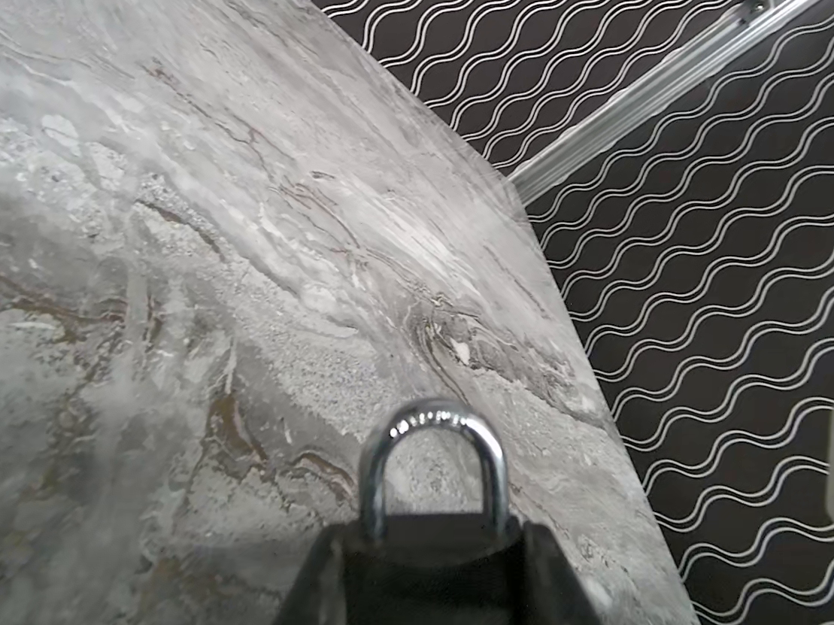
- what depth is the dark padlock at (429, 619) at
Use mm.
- approximately 81 mm
